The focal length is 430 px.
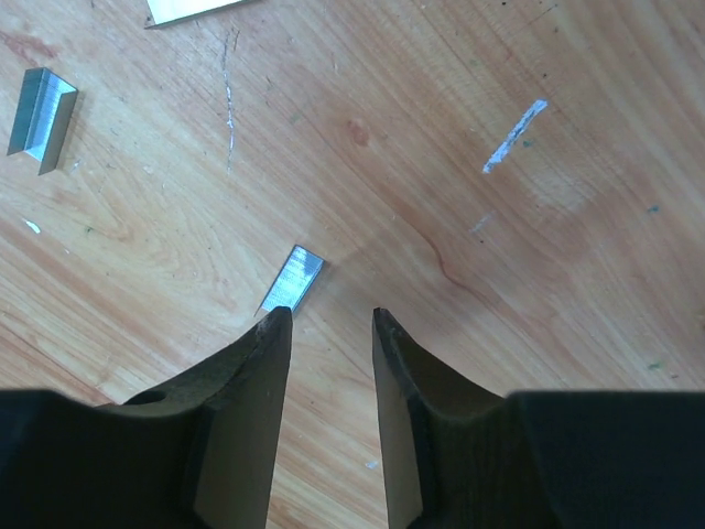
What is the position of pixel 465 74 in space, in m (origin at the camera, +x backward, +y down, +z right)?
(-0.123, -0.054, 0.034)

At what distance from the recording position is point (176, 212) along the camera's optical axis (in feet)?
0.530

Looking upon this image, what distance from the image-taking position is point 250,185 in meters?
0.151

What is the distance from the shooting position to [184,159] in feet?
0.492

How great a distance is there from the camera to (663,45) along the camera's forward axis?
0.369 ft

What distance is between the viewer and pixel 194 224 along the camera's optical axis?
16.3cm

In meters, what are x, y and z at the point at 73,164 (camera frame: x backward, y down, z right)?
(-0.158, -0.036, -0.103)

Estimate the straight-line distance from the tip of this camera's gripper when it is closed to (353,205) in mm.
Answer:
40

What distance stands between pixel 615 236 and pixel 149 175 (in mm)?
163

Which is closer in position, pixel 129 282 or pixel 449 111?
pixel 449 111

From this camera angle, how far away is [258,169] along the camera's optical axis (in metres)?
0.148

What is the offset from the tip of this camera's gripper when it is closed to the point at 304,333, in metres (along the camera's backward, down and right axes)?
(-0.032, 0.011, -0.012)

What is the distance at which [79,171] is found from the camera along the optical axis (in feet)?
0.522

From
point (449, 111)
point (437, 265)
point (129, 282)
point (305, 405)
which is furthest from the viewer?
point (305, 405)

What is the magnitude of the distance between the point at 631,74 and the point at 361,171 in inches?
3.19

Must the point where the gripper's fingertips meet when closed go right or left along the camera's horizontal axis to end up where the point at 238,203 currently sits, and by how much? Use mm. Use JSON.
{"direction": "left", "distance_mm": 34}

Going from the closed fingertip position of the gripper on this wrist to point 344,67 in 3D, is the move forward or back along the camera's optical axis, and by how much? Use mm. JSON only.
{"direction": "back", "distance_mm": 22}

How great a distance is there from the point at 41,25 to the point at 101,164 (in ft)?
0.148

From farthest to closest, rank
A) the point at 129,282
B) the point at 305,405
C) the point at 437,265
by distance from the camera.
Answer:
1. the point at 305,405
2. the point at 129,282
3. the point at 437,265

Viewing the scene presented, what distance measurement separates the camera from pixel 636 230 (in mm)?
138

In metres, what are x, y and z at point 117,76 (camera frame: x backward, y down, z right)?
(-0.139, -0.061, -0.076)

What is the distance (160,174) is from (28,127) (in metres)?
0.049

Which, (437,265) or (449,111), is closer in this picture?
(449,111)

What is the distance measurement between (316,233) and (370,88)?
0.175ft

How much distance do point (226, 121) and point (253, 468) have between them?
10.5 cm

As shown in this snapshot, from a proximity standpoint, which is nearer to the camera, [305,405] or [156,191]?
[156,191]

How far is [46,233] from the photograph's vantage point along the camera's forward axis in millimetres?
176
